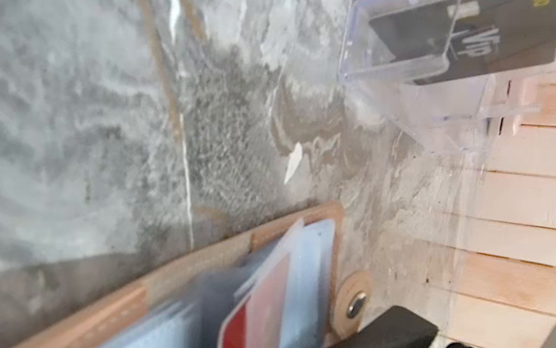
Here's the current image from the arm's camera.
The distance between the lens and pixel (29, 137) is 6 cm.
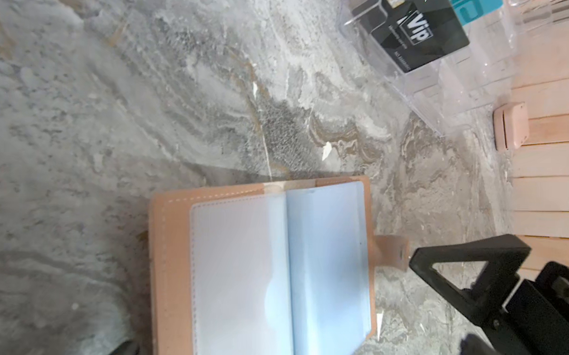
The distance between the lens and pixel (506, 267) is 20 cm.
